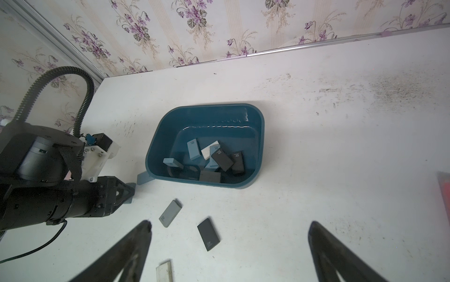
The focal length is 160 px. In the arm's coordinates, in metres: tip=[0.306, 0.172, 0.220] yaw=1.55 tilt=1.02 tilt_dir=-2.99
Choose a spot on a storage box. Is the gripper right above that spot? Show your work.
Storage box: at (165, 132)
Where the gripper would land: (261, 236)
Error right in the image ≈ -0.202 m
Error up in the image ≈ 0.205 m
Image right, in the arm's axes = (cos(yaw), sin(yaw)) = (cos(1.55), sin(1.55)) = (0.021, 1.000)
Image up, in the arm's axes = (-sin(yaw), cos(yaw)) = (-1.000, 0.021)
Move = error right · image right + error up · image up = -0.202 · (0.021, 1.000) + 0.205 · (-1.000, 0.021) = (-0.209, -0.198) m
Goal = tip + move = (0.306, 0.172) + (-0.209, -0.198) = (0.097, -0.026) m
Distance to move = √((-0.209)² + (-0.198)²) = 0.288 m
Lined up (within 0.02 m)? 0.288 ≥ 0.02, so no
